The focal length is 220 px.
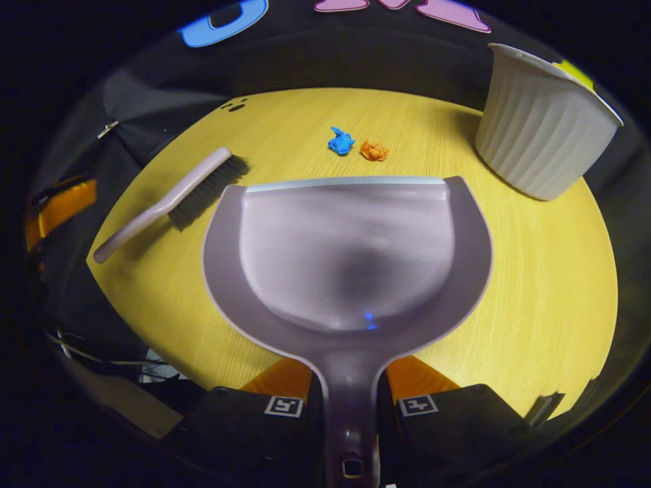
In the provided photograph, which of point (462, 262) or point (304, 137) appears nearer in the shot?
point (462, 262)

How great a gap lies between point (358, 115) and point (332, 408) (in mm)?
472

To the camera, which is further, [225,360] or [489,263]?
[225,360]

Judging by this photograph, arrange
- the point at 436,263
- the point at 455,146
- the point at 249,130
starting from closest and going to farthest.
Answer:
the point at 436,263 < the point at 455,146 < the point at 249,130

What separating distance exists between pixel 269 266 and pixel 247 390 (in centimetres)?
11.1

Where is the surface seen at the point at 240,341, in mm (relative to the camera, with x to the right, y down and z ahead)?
(-86, 107, 181)

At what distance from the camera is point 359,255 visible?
0.166 m

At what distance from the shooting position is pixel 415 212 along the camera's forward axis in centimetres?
16.3

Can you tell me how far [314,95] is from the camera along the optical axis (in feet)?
1.469

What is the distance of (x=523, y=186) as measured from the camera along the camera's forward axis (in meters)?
0.205

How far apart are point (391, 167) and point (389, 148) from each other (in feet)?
0.161

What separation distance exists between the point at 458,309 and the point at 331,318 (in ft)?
0.292

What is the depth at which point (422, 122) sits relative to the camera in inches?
12.82

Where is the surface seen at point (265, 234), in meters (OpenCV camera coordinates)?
(-0.051, -0.009, 0.180)

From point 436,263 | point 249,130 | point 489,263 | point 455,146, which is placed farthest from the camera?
point 249,130

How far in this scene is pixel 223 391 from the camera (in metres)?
0.065

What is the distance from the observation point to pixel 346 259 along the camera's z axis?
167 millimetres

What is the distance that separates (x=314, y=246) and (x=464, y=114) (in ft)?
1.657

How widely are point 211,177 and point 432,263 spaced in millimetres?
289

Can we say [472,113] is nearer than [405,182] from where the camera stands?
No

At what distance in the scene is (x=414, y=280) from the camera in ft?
0.491

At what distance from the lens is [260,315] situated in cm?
14.0

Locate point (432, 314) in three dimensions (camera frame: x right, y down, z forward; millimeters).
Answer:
(71, 54, 126)
